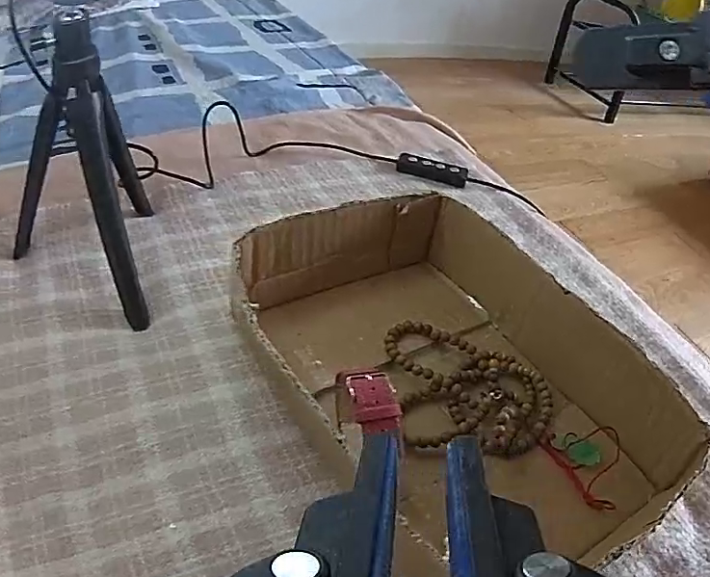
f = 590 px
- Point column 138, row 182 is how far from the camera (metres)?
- approximately 0.446 m
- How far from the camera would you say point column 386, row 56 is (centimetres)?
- approximately 188.4 cm
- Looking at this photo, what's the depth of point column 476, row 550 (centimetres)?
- approximately 8.1 cm
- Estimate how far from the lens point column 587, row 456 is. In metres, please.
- approximately 0.313 m
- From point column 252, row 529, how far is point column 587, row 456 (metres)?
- approximately 0.190 m
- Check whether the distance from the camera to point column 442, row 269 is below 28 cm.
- nope
